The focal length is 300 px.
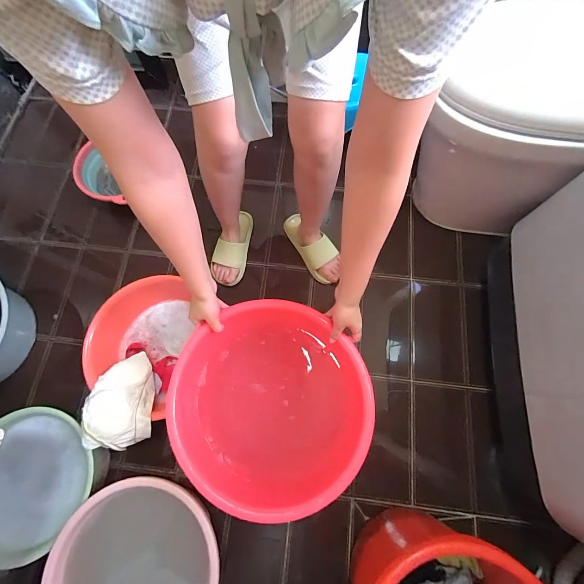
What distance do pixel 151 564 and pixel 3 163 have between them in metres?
1.375

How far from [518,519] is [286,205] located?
1053 millimetres

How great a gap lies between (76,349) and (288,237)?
82.9 centimetres

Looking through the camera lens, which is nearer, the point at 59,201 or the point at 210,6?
the point at 210,6

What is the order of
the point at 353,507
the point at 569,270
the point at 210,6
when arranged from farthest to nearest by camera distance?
the point at 353,507, the point at 569,270, the point at 210,6

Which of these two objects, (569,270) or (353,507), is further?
(353,507)

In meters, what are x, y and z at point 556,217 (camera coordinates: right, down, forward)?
(0.601, -0.169, 0.676)

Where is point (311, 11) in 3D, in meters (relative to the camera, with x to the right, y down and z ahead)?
(0.012, -0.172, 0.182)

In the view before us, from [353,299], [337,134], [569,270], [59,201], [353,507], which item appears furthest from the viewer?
[59,201]

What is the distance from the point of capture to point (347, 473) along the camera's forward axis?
0.496 metres

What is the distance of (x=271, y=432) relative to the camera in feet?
1.931

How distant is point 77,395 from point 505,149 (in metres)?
1.551

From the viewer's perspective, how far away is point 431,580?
631 millimetres

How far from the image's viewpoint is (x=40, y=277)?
0.969 m

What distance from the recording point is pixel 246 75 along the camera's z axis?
0.253 metres

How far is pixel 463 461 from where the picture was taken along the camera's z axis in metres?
0.991

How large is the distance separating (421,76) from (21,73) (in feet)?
5.738

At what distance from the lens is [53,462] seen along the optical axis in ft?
2.328

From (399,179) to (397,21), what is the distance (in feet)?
0.468

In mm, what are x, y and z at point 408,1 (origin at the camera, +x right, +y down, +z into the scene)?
(78, -195, 199)

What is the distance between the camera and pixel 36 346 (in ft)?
2.947

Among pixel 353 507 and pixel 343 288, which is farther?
pixel 353 507

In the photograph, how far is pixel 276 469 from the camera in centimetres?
54.6
